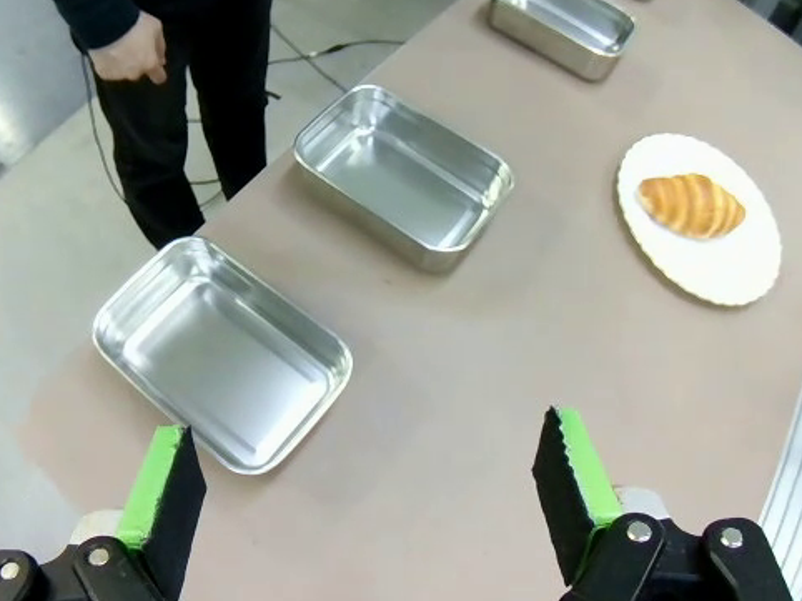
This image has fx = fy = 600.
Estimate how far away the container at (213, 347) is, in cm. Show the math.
True size ≈ 12.9 cm
Opposite edges: (167, 413), (273, 292)
Apparent size = sqrt((273 - 167)^2 + (413 - 292)^2) = 161 px
Distance from the camera = focal length * true size / apparent size = 600 * 12.9 / 161 = 48.1 cm
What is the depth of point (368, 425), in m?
0.476
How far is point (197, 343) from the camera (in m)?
0.505
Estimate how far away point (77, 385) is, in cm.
48.3
